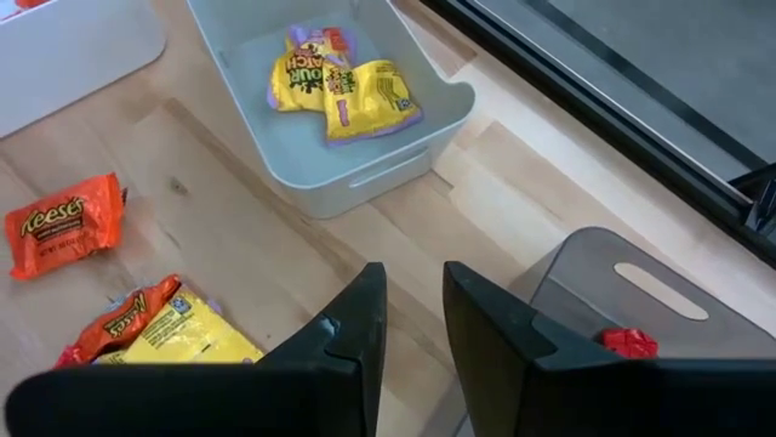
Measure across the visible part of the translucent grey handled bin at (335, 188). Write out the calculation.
True size ≈ 14.5 cm
Edges: (244, 117), (411, 36)
Size in the image = √((411 − 244)² + (117 − 36)²) = 186 px
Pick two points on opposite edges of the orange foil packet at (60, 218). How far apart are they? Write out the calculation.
True size ≈ 4.6 cm
Edges: (52, 195), (76, 259)
Size in the image = √((76 − 52)² + (259 − 195)²) = 68 px
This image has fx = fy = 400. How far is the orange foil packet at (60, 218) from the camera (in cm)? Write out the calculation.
Distance = focal length × true size / size in the image = 400 × 4.6 / 68 = 27.1 cm
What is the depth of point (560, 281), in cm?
29.4
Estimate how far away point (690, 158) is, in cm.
31.9
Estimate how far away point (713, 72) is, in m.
1.541
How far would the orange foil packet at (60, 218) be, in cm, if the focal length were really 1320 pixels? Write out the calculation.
Distance = focal length × true size / size in the image = 1320 × 4.6 / 68 = 89.3 cm
